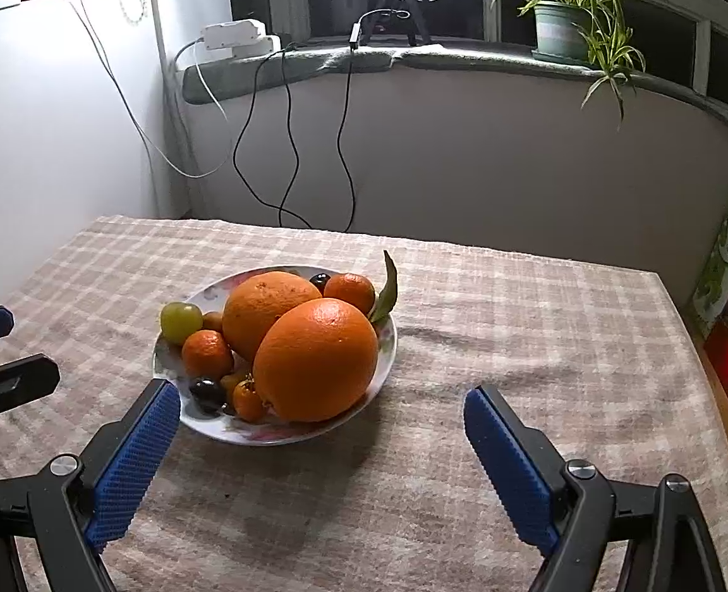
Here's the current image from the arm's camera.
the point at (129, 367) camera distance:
279 mm
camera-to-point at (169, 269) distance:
395 mm
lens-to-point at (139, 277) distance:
382 mm
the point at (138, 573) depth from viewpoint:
150 mm
